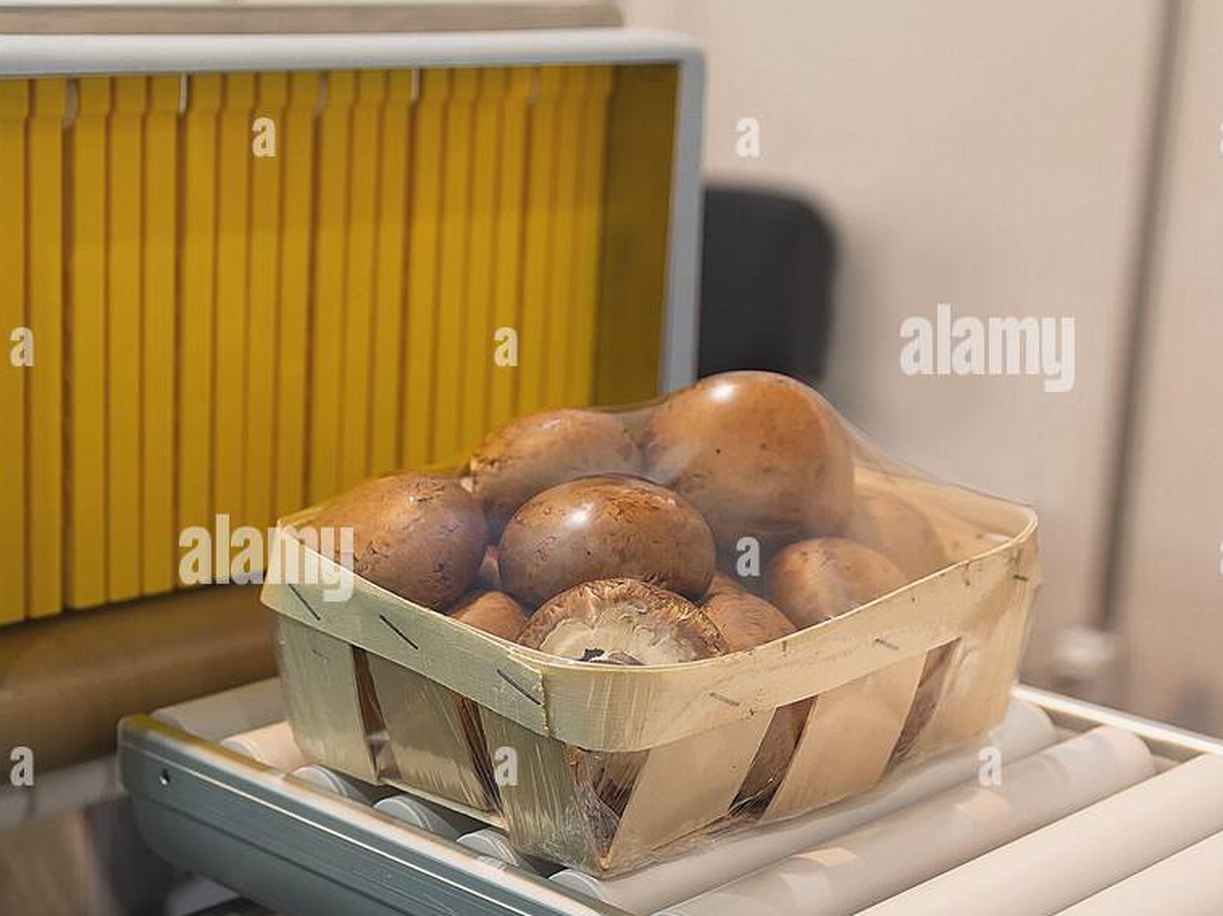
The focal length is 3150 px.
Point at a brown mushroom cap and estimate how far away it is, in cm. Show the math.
Location: (604, 539)
Edge pixels: (499, 545), (709, 534)
Size in pixels = sqrt((709 - 499)^2 + (545 - 534)^2) = 210 px
True size: about 5.2 cm
Distance = focal length * true size / size in pixels = 3150 * 5.2 / 210 = 78.0 cm
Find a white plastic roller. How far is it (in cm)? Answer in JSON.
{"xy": [914, 844], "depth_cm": 78.3}
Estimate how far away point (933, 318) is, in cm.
108.0
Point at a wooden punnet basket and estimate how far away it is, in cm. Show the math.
Location: (652, 720)
Edge pixels: (294, 726), (1018, 657)
Size in pixels = sqrt((1018 - 294)^2 + (726 - 657)^2) = 727 px
True size: about 17.9 cm
Distance = focal length * true size / size in pixels = 3150 * 17.9 / 727 = 77.6 cm
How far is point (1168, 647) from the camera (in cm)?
102.8
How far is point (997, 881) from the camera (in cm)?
76.4
